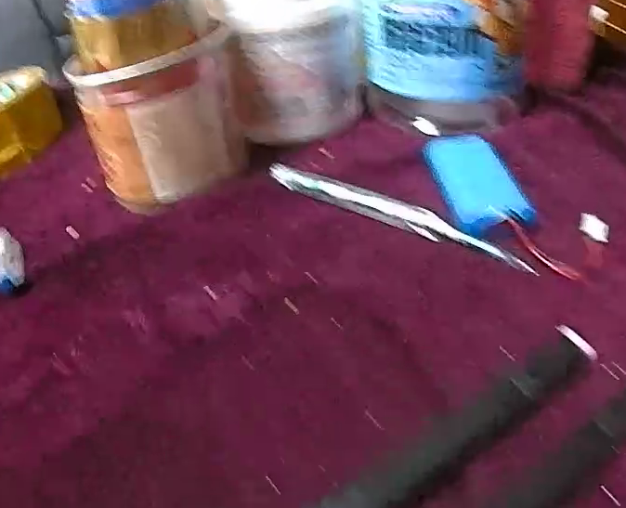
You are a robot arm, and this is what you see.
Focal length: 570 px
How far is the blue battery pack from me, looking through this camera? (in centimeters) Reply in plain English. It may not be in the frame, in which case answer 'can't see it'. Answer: Roughly 26.7 cm from the viewpoint.
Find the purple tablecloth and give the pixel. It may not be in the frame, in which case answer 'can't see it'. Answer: (187, 376)
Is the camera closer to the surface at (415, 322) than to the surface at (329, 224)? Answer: yes
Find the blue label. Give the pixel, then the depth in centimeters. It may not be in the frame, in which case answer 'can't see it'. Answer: (449, 24), 28.7 cm
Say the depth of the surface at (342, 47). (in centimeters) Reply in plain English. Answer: The depth is 31.2 cm.
